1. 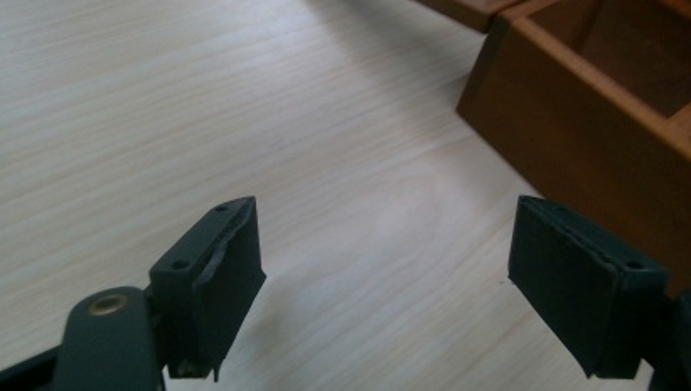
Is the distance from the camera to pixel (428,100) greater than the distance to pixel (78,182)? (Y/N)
Y

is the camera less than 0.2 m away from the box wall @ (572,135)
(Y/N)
Y

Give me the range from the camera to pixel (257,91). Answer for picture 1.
The z-distance from the camera to pixel (257,91) is 0.171 m.

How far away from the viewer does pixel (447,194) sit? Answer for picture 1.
The depth of pixel (447,194) is 0.149 m.

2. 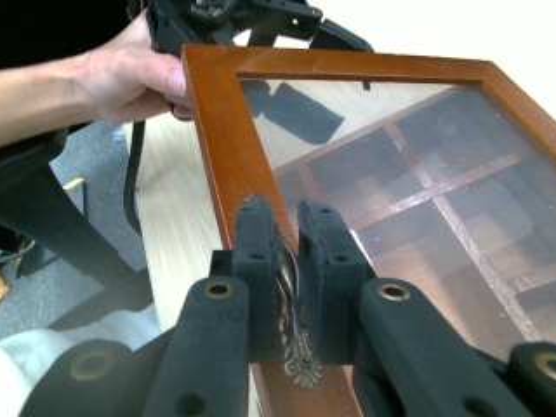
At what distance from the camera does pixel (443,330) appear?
Pixel (443,330) is at a depth of 0.062 m.

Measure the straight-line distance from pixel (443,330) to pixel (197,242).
Pixel (443,330) and pixel (197,242) are 0.293 m apart.

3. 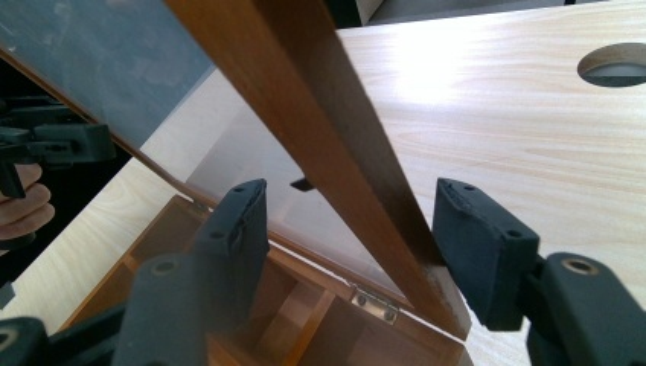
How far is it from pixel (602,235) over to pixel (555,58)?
The vector from pixel (602,235) to pixel (555,58) has a length of 0.162 m.

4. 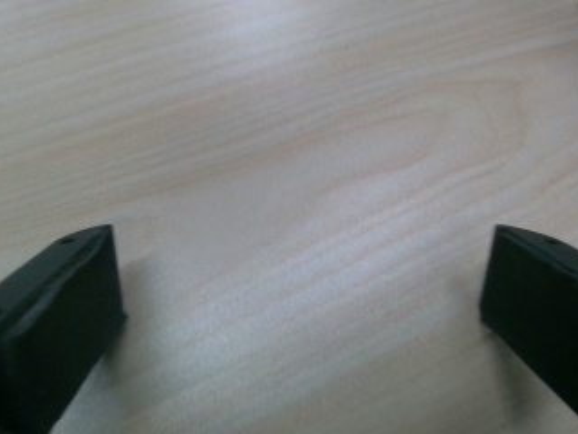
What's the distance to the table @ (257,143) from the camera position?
The table @ (257,143) lies at roughly 0.120 m from the camera.

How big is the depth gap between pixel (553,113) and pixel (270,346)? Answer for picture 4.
The difference in camera distance, pixel (553,113) minus pixel (270,346), is 0.038 m.

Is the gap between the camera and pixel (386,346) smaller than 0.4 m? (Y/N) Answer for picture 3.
Y

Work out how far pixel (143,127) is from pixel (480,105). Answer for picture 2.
Pixel (143,127) and pixel (480,105) sit about 0.277 m from each other.

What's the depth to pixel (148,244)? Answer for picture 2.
In camera coordinates, pixel (148,244) has a depth of 0.356 m.

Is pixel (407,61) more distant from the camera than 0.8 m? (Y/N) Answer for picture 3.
N

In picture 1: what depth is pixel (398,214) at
The distance between the lens and pixel (398,214) is 0.143 m.

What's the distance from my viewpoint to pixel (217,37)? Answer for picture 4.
Looking through the camera, pixel (217,37) is about 0.139 m away.

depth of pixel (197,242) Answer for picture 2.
The camera sees pixel (197,242) at a depth of 0.337 m.

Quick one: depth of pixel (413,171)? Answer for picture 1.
Pixel (413,171) sits 0.154 m from the camera.

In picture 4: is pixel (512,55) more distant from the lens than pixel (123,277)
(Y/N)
Y

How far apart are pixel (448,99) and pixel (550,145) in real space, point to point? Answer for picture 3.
The distance of pixel (448,99) from pixel (550,145) is about 0.095 m.

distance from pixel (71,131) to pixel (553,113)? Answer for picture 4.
A string stretched from pixel (71,131) to pixel (553,113) would measure 0.155 m.

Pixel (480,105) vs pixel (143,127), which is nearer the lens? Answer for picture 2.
When pixel (480,105) and pixel (143,127) are compared by distance to the camera, the closer is pixel (480,105).

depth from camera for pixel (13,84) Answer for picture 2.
By my estimate, pixel (13,84) is 0.287 m from the camera.

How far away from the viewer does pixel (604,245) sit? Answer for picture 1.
The depth of pixel (604,245) is 0.068 m.

